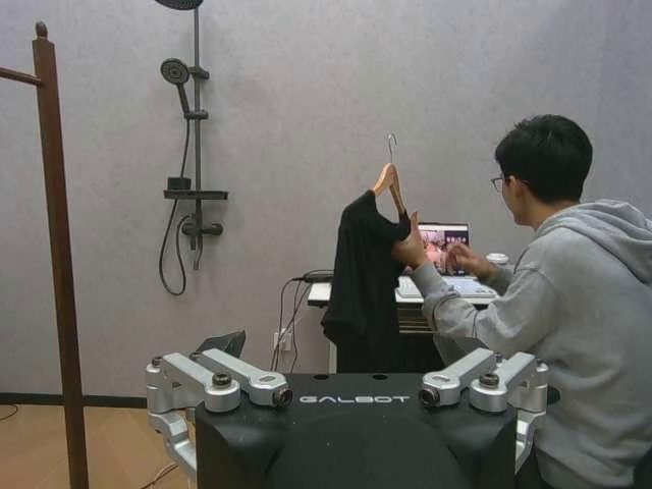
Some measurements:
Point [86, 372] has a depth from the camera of 2.1 m.
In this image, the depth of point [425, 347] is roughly 1.7 m.
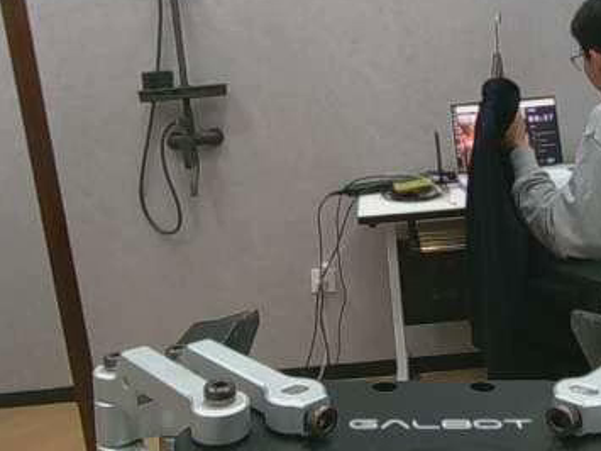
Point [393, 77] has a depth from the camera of 2.3 m.
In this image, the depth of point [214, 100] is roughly 2.3 m.
